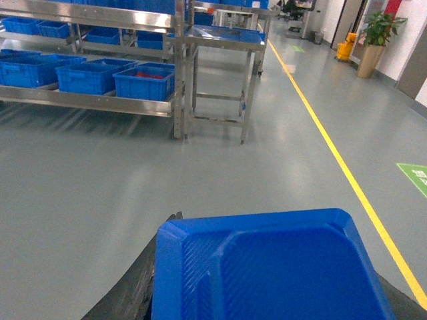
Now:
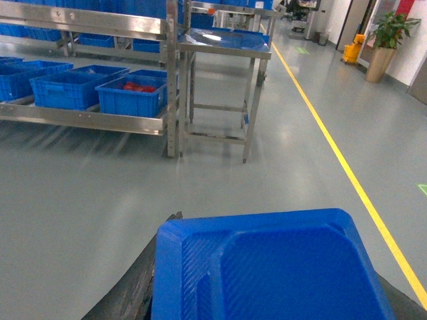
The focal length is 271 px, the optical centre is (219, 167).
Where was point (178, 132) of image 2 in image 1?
[183, 116]
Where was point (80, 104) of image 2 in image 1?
[98, 89]
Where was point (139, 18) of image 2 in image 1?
[150, 14]
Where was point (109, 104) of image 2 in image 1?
[124, 89]
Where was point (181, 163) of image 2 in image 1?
[185, 143]
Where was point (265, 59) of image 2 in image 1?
[260, 50]
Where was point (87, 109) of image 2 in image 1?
[104, 93]
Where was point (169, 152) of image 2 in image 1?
[175, 133]
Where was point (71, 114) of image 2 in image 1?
[90, 98]
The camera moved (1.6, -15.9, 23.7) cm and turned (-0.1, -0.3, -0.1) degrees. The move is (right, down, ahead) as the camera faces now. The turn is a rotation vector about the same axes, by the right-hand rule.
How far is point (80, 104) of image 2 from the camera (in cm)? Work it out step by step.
In image 1: (98, 89)
Lens distortion: small
Corrected for the turn = (98, 89) rotated by (0.1, 0.3, 0.1) degrees = (100, 88)
Parallax in x = 100 − 80 = 20 px
Pixels from centre = 100 − 219 = -119 px
Depth = (focal length × move right − pixels from centre × move ahead) ÷ parallax = (271 × 1.6 − (-119) × 23.7) ÷ 20 = (433.6 − (-2820.3)) ÷ 20 = 3253.9 ÷ 20 = 162.7 cm
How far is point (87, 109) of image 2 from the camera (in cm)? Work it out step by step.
In image 1: (104, 93)
Lens distortion: small
Corrected for the turn = (104, 93) rotated by (0.1, 0.3, 0.1) degrees = (106, 92)
Parallax in x = 106 − 87 = 19 px
Pixels from centre = 106 − 219 = -113 px
Depth = (focal length × move right − pixels from centre × move ahead) ÷ parallax = (271 × 1.6 − (-113) × 23.7) ÷ 19 = (433.6 − (-2678.1)) ÷ 19 = 3111.7 ÷ 19 = 163.8 cm
